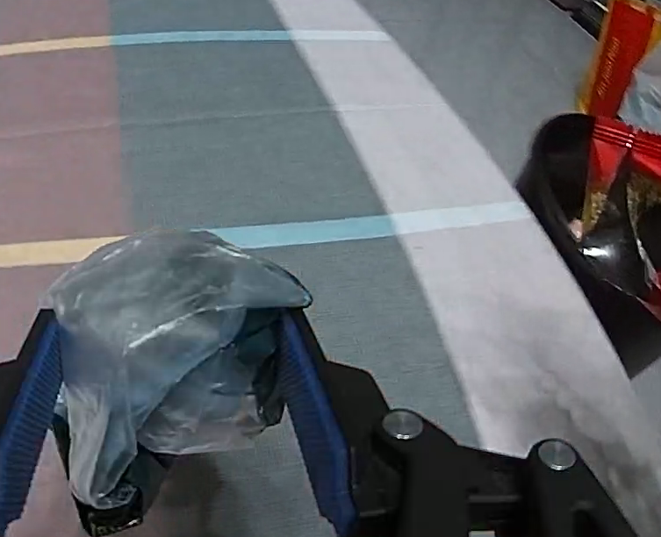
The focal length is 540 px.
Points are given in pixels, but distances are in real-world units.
Measure the point at <456, 68> to the point at <550, 294>, straight line. Tell me briefly. -> Around 1104 mm, point to point.
Check which of the point at <584, 168> and the point at <234, 339> is farther from the camera. Tell me briefly. -> Farther: the point at <584, 168>
Which is closer: the point at <550, 294>, the point at <490, 43>? Answer in a sentence. -> The nearer one is the point at <550, 294>.
What depth would a depth sensor at the camera report for the point at <246, 223>? Answer in a sentence. -> It's about 306 mm away.
What's the distance from my viewpoint to the point at <192, 340>? Tell me briefly. -> 105 mm, roughly.
Please estimate how far the point at <490, 43> lies from the point at <192, 340>. Tell me briefly. -> Around 1556 mm, point to point.
